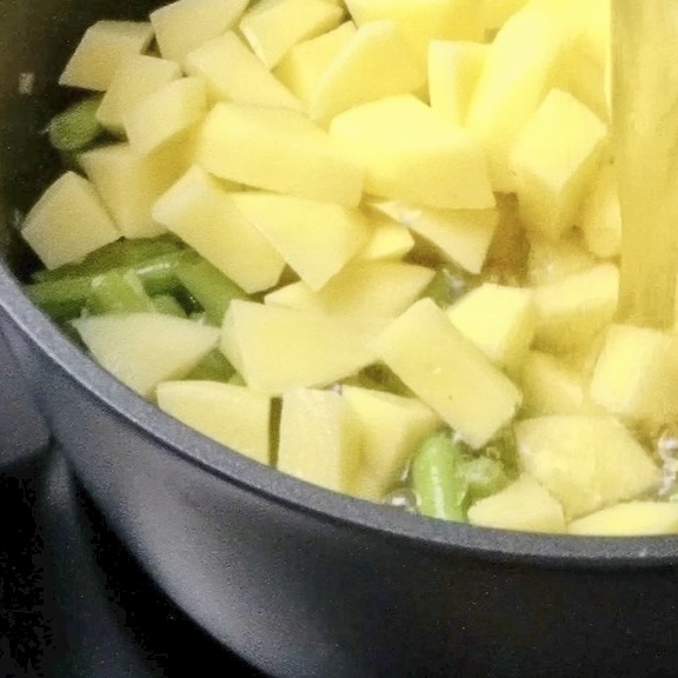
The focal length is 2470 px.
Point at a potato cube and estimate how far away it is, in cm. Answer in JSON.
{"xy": [278, 154], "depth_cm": 40.9}
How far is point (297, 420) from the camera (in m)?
0.385
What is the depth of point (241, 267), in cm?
41.3
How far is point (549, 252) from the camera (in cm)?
42.5
